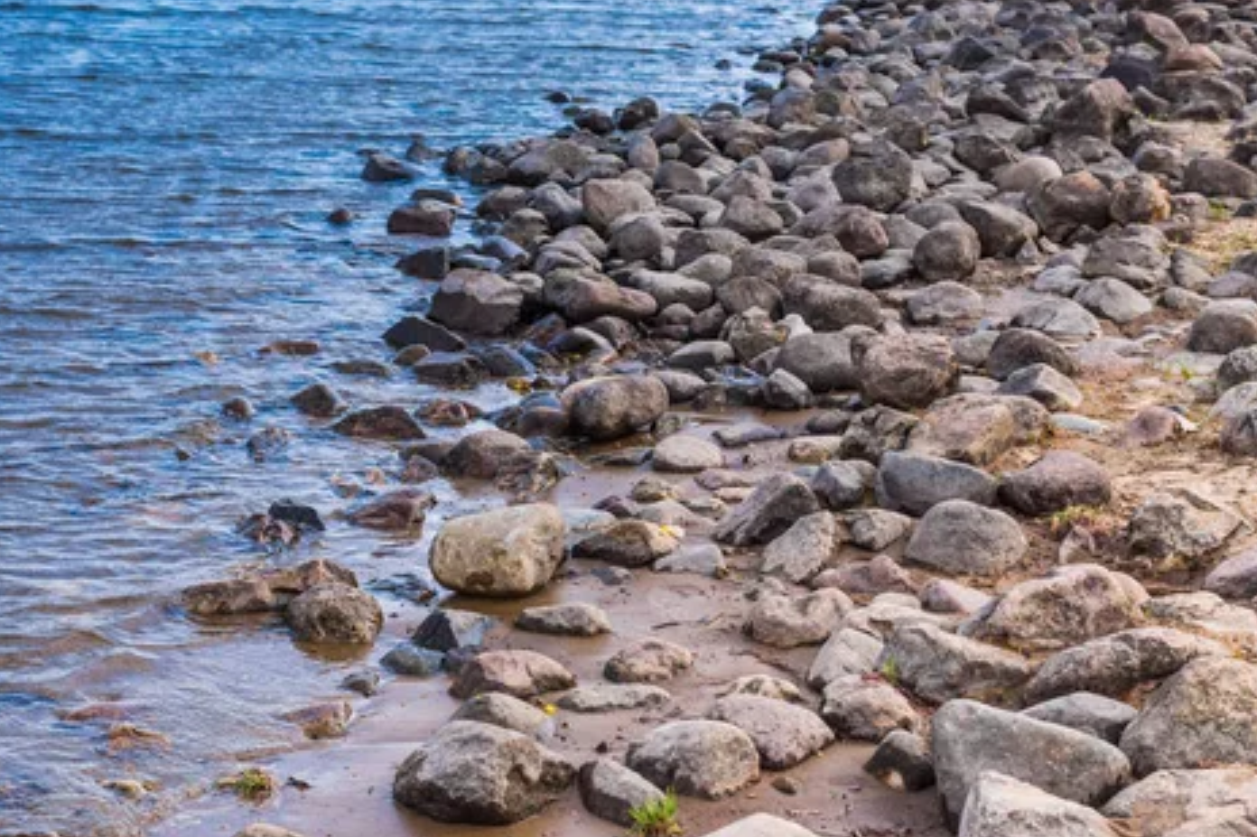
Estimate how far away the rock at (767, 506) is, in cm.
742.2
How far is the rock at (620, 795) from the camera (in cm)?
542.6
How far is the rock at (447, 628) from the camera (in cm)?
675.8
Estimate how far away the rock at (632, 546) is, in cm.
740.6
